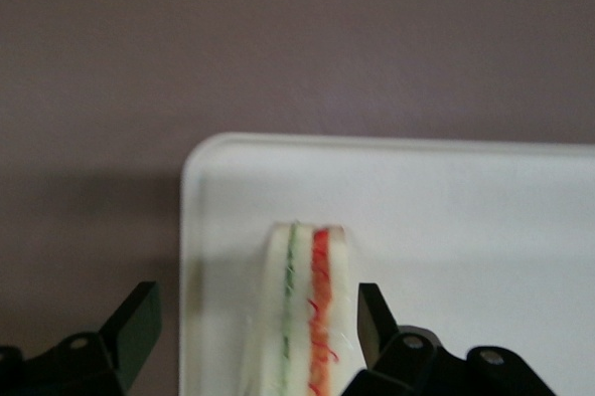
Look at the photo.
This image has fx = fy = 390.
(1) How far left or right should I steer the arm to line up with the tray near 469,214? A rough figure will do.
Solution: 14 cm right
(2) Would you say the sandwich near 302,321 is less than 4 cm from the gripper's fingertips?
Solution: no
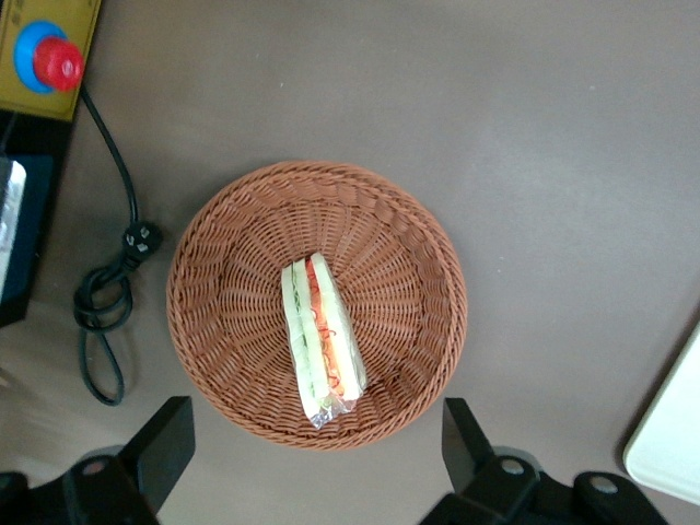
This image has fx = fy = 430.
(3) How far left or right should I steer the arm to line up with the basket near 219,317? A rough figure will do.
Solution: 13 cm left
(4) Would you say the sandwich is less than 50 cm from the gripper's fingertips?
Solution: yes
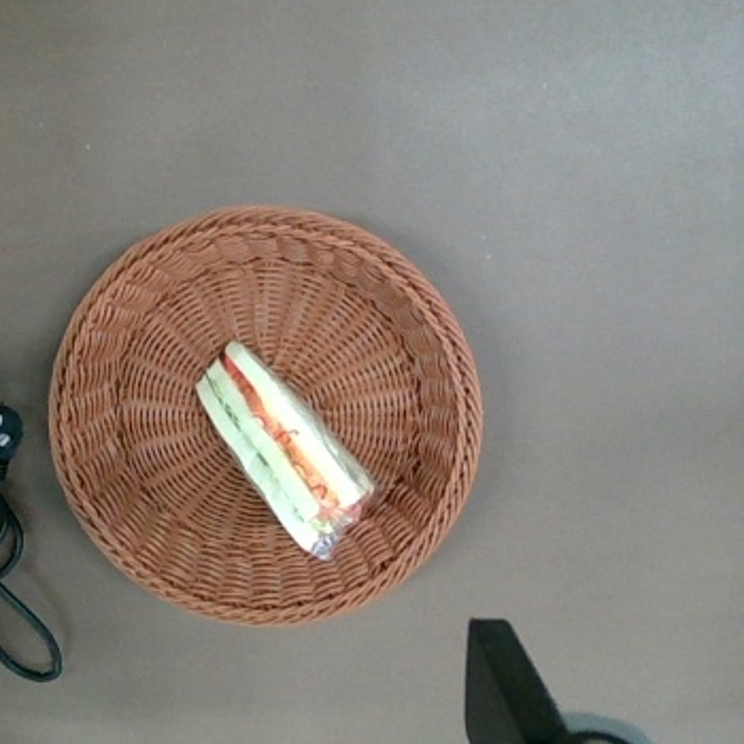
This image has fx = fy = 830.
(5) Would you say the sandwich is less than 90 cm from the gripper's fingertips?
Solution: yes
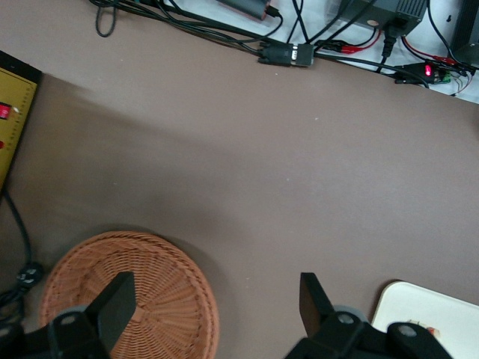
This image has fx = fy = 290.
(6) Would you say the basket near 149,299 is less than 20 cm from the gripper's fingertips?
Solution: no
